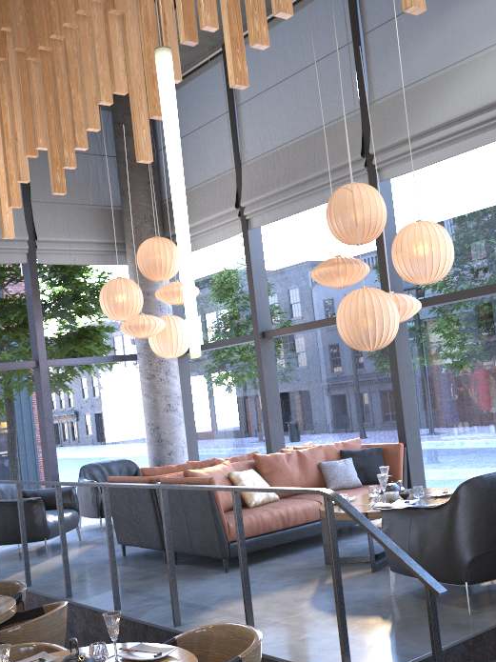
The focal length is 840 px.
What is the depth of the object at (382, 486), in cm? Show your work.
Edges: (384, 473), (383, 501)
True span ≈ 20.7 cm
Span in pixels = sqrt((384 - 383)^2 + (501 - 473)^2) = 28 px
Distance = focal length * true span / span in pixels = 840 * 20.7 / 28 = 621.0 cm
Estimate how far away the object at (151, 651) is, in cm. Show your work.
Edges: (117, 650), (175, 650)
True span ≈ 26.4 cm
Span in pixels = 175 - 117 = 58 px
Distance = focal length * true span / span in pixels = 840 * 26.4 / 58 = 382.3 cm
